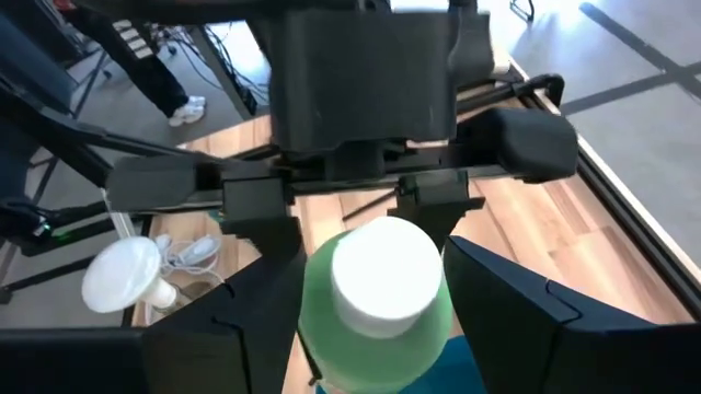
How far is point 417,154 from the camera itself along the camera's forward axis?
0.156 metres

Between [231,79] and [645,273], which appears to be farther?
[231,79]

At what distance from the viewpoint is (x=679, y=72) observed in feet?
5.275

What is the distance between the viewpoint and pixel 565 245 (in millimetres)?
460

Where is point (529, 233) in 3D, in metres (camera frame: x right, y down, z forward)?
(0.245, 0.054, 0.482)

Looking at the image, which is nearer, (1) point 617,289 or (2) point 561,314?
(2) point 561,314

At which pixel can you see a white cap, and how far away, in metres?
[386,275], 0.085 metres

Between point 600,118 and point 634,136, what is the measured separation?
15.3 cm

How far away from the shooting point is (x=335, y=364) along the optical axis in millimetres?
99

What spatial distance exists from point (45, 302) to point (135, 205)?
90.06 inches

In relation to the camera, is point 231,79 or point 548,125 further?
point 231,79

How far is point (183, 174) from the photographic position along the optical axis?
12.8cm

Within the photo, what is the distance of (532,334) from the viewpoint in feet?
0.219

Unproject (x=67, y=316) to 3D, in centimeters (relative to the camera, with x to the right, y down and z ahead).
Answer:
(-135.0, 59.2, 169.4)

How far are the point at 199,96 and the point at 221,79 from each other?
952 mm

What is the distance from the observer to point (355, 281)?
0.274ft

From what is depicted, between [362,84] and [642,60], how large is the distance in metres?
2.234

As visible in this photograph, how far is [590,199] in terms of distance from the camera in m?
0.487
